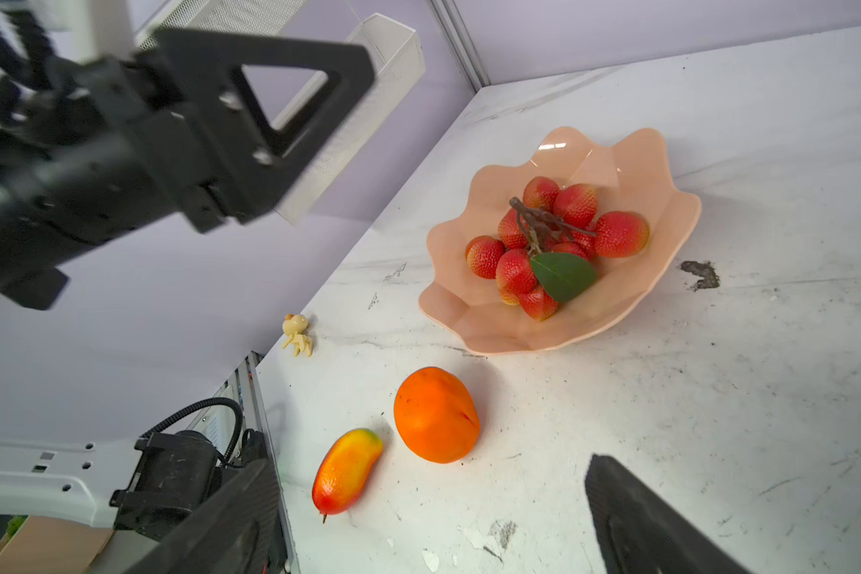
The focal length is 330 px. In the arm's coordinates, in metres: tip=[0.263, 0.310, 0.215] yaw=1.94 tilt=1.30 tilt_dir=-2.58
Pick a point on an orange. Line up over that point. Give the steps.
Orange: at (436, 421)
Spot straight below the gripper: (598, 559)
Error right in the picture ≈ -0.082 m
Error up in the picture ≈ 0.082 m
Picture right, in the arm's axes = (cos(yaw), sin(yaw)) = (cos(1.94), sin(1.94)) = (-0.361, 0.933)
Picture up, in the arm's axes = (-sin(yaw), cos(yaw)) = (-0.933, -0.361)
Move = error right × picture right + error up × picture up = -0.082 × (-0.361, 0.933) + 0.082 × (-0.933, -0.361) = (-0.047, -0.106) m
New position = tip + move = (0.263, 0.310) + (-0.047, -0.106) = (0.216, 0.204) m
Distance to move = √((-0.047)² + (-0.106)²) = 0.116 m
Lined up before moving (within 0.02 m)? 0.116 ≥ 0.02, so no
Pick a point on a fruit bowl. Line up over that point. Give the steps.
Fruit bowl: at (504, 327)
Spot straight below the gripper: (598, 559)
Error right in the picture ≈ -0.023 m
Error up in the picture ≈ 0.164 m
Picture right, in the arm's axes = (cos(yaw), sin(yaw)) = (cos(1.94), sin(1.94)) = (-0.361, 0.933)
Picture up, in the arm's axes = (-sin(yaw), cos(yaw)) = (-0.933, -0.361)
Move = error right × picture right + error up × picture up = -0.023 × (-0.361, 0.933) + 0.164 × (-0.933, -0.361) = (-0.145, -0.081) m
New position = tip + move = (0.263, 0.310) + (-0.145, -0.081) = (0.118, 0.229) m
Distance to move = √((-0.145)² + (-0.081)²) = 0.166 m
Lined up before moving (within 0.02 m)? 0.166 ≥ 0.02, so no
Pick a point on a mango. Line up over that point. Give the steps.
Mango: at (345, 473)
Spot straight below the gripper: (598, 559)
Error right in the picture ≈ -0.202 m
Error up in the picture ≈ 0.072 m
Picture right, in the arm's axes = (cos(yaw), sin(yaw)) = (cos(1.94), sin(1.94)) = (-0.361, 0.933)
Picture up, in the arm's axes = (-sin(yaw), cos(yaw)) = (-0.933, -0.361)
Move = error right × picture right + error up × picture up = -0.202 × (-0.361, 0.933) + 0.072 × (-0.933, -0.361) = (0.006, -0.214) m
New position = tip + move = (0.263, 0.310) + (0.006, -0.214) = (0.269, 0.096) m
Distance to move = √(0.006² + (-0.214)²) = 0.214 m
Lined up before moving (within 0.02 m)? 0.214 ≥ 0.02, so no
